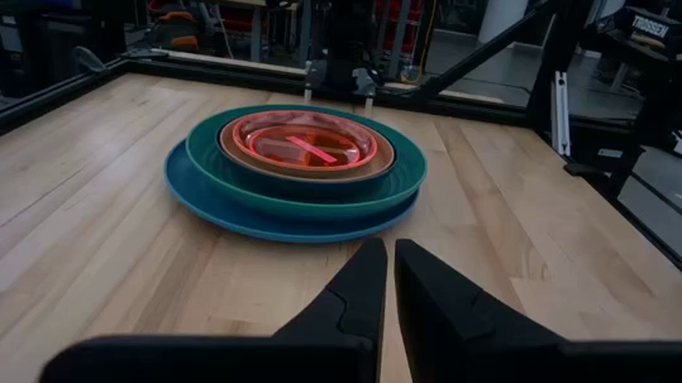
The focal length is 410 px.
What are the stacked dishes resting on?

They are resting on a light wooden tabletop.

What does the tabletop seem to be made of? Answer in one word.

Wood

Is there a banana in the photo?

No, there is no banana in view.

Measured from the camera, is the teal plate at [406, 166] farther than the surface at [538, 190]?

No

